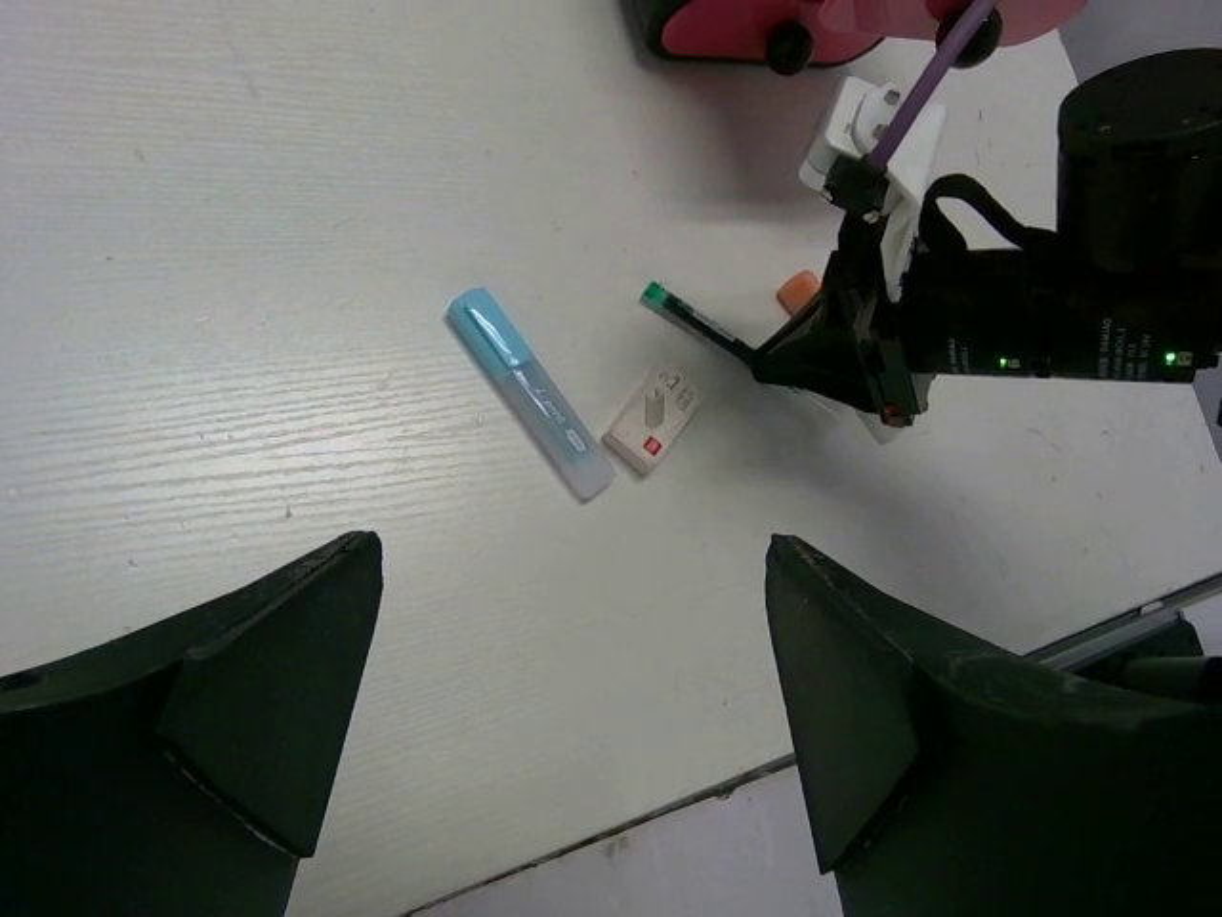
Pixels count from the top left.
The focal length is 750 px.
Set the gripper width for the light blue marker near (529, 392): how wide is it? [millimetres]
about 25 mm

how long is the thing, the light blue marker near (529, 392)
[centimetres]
about 11.9 cm

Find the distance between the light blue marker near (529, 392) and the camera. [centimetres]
about 36.9 cm

